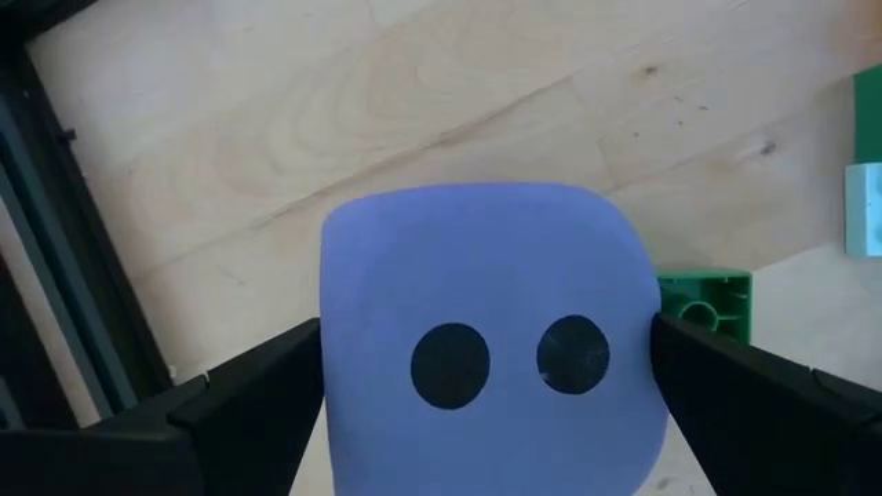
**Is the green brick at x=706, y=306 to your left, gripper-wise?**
nope

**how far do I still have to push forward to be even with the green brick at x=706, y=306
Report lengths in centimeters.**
1.7

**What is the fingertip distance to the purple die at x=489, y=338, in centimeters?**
1.2

